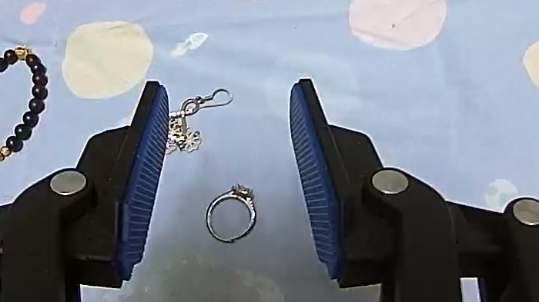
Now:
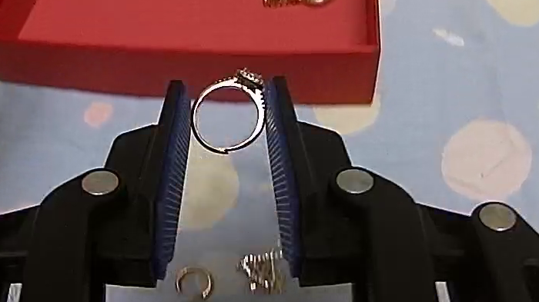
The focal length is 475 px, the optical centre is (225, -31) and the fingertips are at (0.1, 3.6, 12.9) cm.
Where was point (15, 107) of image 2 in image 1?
out of view
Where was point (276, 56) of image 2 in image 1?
out of view
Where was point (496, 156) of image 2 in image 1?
[407, 9]
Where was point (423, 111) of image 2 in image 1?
out of view
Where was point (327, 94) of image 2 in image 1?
out of view
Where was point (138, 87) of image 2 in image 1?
out of view
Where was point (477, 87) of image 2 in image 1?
out of view
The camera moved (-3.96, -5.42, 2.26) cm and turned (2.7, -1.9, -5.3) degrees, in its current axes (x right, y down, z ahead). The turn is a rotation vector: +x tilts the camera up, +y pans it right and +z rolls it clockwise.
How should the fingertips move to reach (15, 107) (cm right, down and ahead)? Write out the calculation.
Same point in image 1: out of view, so can't triangulate
Depth ≈ 26.8 cm
Right of the camera ≈ -13.1 cm
Down from the camera ≈ 8.7 cm
Offset = (right, down, depth) - fingertips = (-13.1, 8.7, 26.8) - (0.1, 3.6, 12.9) = (-13.2, 5.1, 13.9) cm
Between the fingers? no
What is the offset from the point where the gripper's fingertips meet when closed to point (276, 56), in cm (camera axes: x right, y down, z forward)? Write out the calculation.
Same point in image 1: out of view, so can't triangulate
Depth ≈ 20.8 cm
Right of the camera = (x - centre x) * depth / focal length = (276 - 225) * 20.8 / 475 = 2.2 cm
Down from the camera = (y - centre y) * depth / focal length = (56 - (-31)) * 20.8 / 475 = 3.8 cm
Offset = (right, down, depth) - fingertips = (2.2, 3.8, 20.8) - (0.1, 3.6, 12.9) = (2.1, 0.2, 7.9) cm
Between the fingers? no
